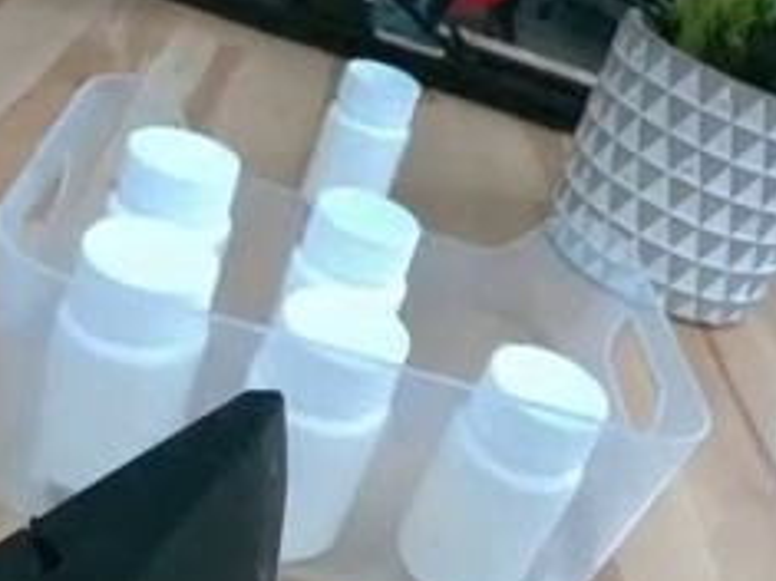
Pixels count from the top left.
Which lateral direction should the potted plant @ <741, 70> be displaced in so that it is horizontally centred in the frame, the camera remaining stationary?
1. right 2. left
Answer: 2. left
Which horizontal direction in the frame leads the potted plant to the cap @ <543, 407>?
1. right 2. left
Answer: 2. left
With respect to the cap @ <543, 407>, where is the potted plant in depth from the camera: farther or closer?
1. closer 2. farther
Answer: 2. farther
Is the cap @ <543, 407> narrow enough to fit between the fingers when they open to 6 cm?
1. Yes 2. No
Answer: 1. Yes
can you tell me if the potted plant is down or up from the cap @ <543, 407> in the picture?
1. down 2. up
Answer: 2. up
